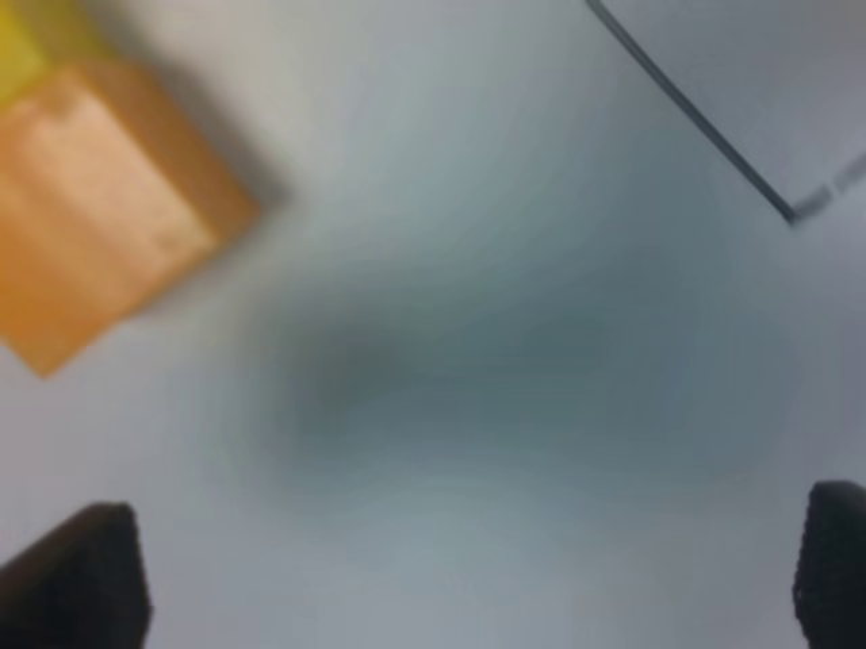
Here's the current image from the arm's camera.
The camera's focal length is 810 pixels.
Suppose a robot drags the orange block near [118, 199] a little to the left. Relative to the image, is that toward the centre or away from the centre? away from the centre
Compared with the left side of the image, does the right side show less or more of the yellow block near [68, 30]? less
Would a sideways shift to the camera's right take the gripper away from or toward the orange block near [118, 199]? away from
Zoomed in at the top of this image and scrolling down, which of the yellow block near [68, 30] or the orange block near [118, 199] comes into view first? the yellow block
